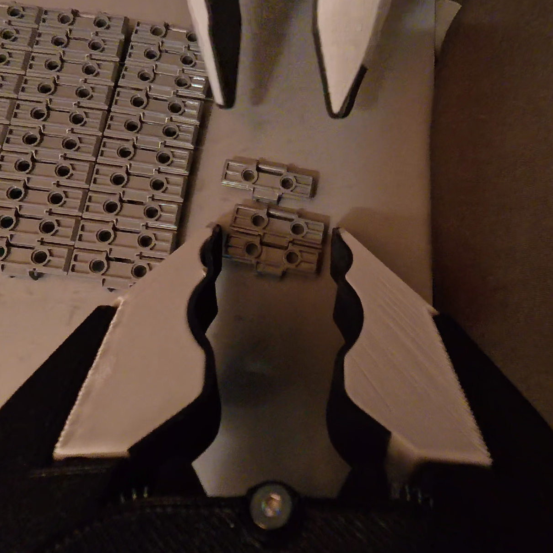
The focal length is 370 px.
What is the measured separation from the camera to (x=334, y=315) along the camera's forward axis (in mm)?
113

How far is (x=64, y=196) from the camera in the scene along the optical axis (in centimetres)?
14.7

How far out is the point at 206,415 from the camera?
0.071m

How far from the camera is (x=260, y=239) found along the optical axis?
14.9 centimetres

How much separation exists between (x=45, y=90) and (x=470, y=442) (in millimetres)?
198

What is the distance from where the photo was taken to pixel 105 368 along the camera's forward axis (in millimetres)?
78

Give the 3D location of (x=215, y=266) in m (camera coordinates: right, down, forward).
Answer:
(-0.021, -0.003, 0.128)

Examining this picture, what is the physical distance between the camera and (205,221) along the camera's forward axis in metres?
0.154

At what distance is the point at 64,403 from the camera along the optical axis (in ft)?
0.233

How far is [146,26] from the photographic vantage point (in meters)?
0.166

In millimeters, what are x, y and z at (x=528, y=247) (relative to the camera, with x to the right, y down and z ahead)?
(95, -11, 138)

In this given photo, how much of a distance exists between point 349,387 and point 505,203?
116mm

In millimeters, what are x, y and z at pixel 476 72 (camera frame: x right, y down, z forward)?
(90, -92, 165)

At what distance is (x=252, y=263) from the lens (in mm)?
151

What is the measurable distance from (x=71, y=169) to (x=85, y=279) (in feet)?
0.149

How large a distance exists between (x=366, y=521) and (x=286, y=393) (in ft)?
0.301

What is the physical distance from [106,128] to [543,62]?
0.594 ft
